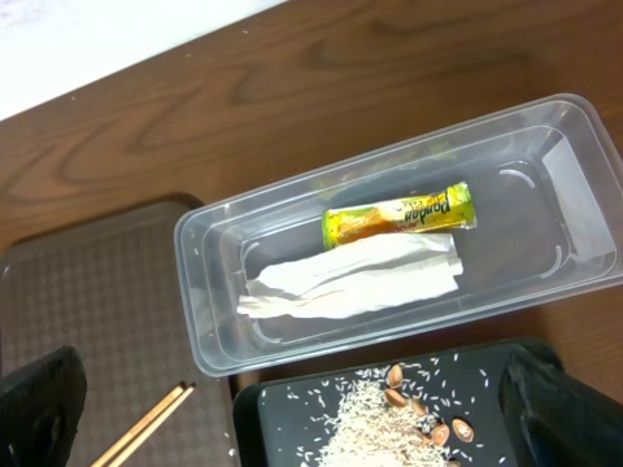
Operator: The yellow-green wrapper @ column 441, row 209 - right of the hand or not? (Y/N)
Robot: Y.
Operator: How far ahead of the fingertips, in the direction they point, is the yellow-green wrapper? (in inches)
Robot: 10.6 inches.
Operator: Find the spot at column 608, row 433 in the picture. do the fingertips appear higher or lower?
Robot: Higher.
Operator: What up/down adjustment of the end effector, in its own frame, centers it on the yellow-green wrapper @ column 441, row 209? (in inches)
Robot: Down 2.5 inches.
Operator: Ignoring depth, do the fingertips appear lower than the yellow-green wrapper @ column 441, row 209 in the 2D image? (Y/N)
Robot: Y.
